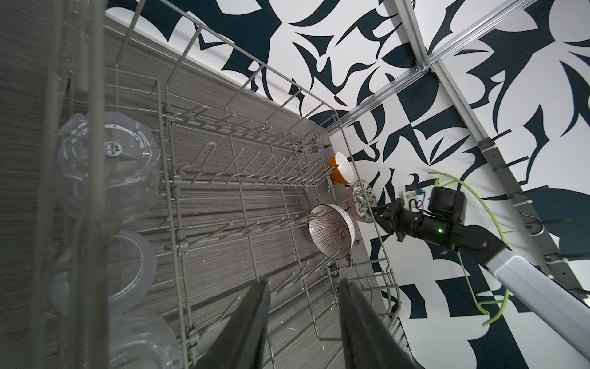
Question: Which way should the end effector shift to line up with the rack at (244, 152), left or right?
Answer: Left!

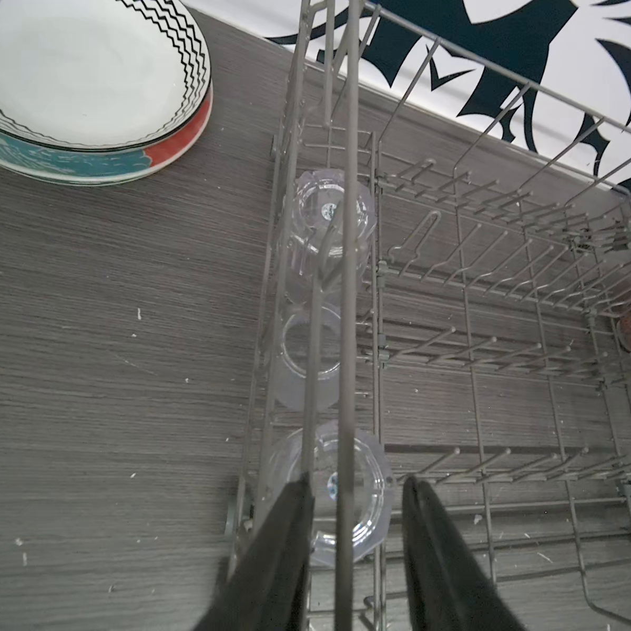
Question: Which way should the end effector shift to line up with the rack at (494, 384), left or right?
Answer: Right!

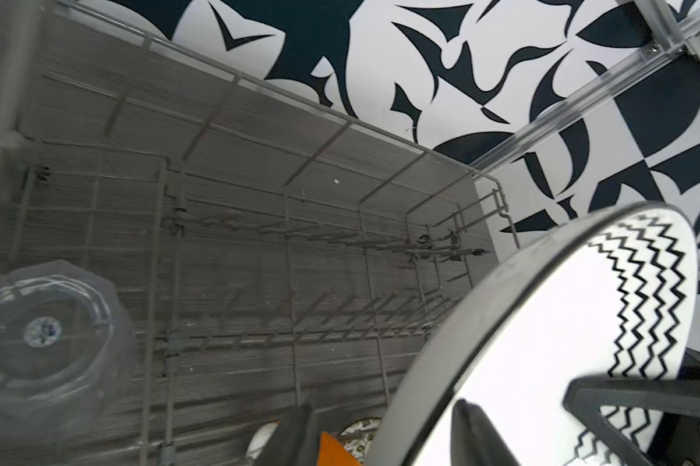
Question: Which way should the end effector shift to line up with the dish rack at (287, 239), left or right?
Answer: Left!

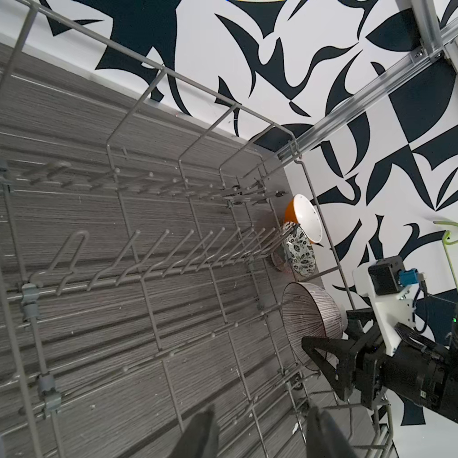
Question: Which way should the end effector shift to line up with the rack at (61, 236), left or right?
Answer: Left!

